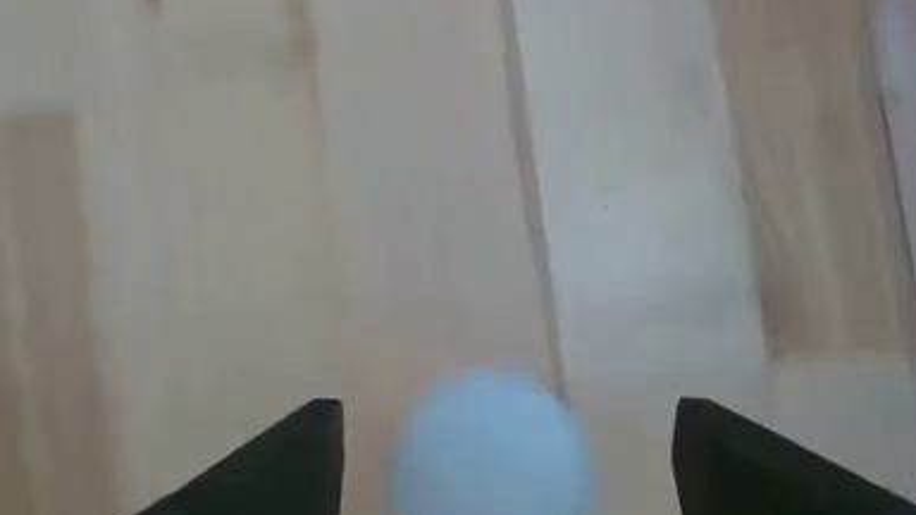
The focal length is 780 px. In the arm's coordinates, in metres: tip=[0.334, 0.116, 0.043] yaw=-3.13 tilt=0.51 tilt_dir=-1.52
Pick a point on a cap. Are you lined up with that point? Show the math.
Cap: at (490, 473)
Spot straight below the gripper: (497, 426)
Error right in the picture ≈ -0.002 m
Error up in the picture ≈ -0.006 m
Picture right, in the arm's axes = (cos(yaw), sin(yaw)) = (cos(-3.13), sin(-3.13)) = (-1.000, -0.012)
Picture up, in the arm's axes = (-sin(yaw), cos(yaw)) = (0.012, -1.000)
Move = error right · picture right + error up · picture up = -0.002 · (-1.000, -0.012) + (-0.006) · (0.012, -1.000) = (0.002, 0.006) m
Goal = tip + move = (0.334, 0.116) + (0.002, 0.006) = (0.336, 0.122) m
Distance to move = √(0.002² + 0.006²) = 0.006 m
Lined up (within 0.02 m)? 0.006 < 0.02, so yes
